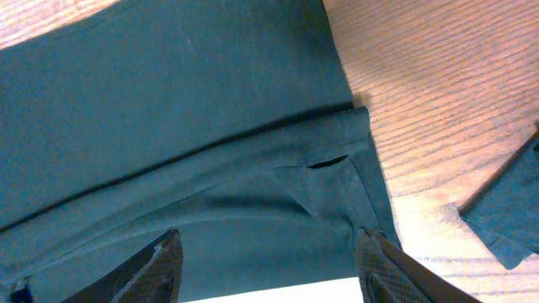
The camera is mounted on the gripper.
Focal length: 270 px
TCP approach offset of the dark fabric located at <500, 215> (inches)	4
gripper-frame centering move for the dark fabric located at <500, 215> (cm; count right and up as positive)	[18, -6]
